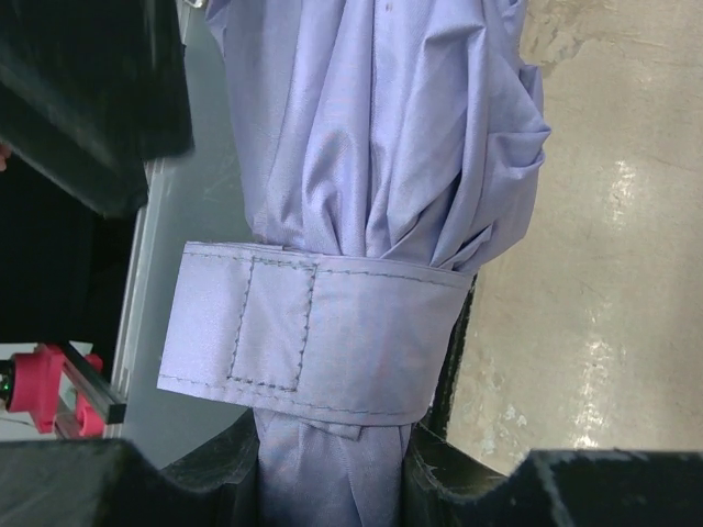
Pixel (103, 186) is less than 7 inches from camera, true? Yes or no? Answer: yes
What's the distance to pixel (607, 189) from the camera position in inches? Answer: 10.2 inches
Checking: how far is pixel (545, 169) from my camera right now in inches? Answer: 11.2 inches
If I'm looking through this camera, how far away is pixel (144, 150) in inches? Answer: 2.6 inches
